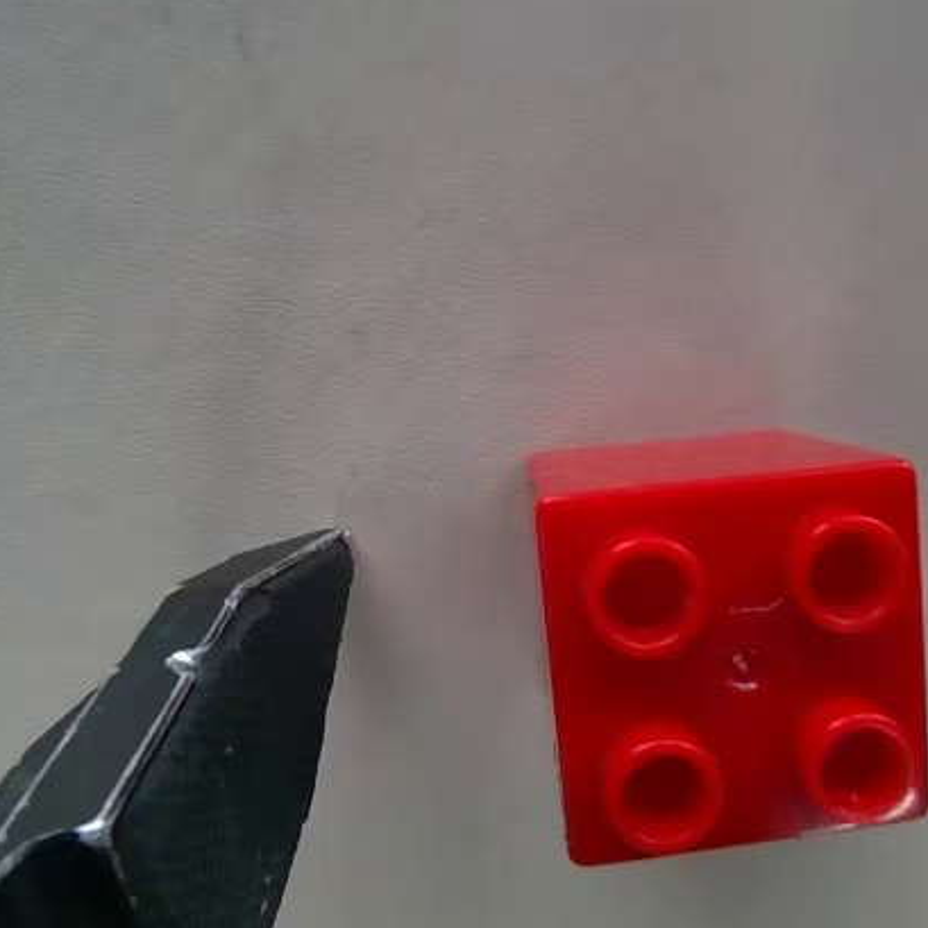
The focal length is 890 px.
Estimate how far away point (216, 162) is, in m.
0.097
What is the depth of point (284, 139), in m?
0.098
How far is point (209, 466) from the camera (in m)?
0.100
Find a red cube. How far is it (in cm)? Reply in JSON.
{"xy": [734, 638], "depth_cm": 8.3}
